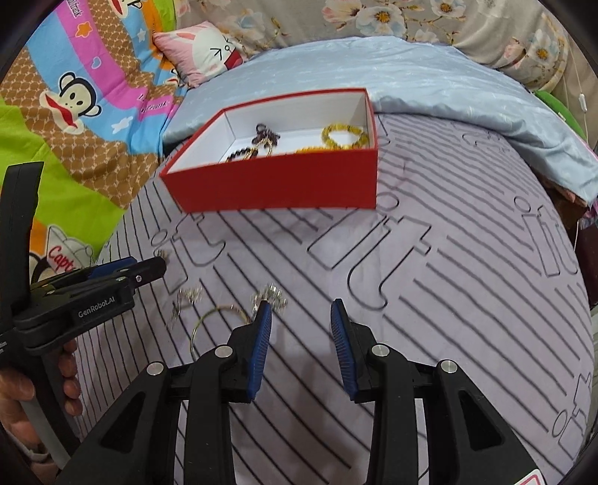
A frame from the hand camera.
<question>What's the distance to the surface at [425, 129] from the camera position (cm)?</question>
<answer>27.4 centimetres</answer>
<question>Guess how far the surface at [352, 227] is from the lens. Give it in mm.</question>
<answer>202 millimetres</answer>
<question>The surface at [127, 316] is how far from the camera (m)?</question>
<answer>0.198 metres</answer>
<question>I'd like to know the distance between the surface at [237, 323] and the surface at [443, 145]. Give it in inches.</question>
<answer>12.8 inches</answer>
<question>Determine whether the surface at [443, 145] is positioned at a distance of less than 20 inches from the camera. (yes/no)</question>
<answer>yes</answer>
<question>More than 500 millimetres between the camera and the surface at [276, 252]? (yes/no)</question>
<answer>no</answer>
